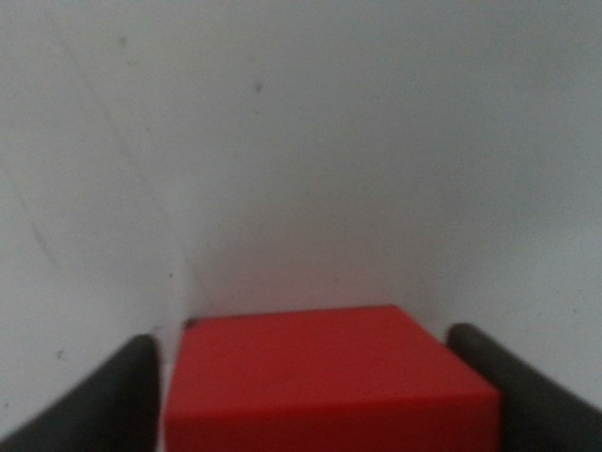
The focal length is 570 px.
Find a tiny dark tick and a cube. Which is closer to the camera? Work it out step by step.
Tiny dark tick: at (171, 275), depth ≈ 13.1 cm
Cube: at (330, 384), depth ≈ 9.7 cm
Depths: 9.7 < 13.1
Answer: cube
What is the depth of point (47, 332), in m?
0.128
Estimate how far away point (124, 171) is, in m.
0.128
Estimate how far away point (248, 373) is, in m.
0.102
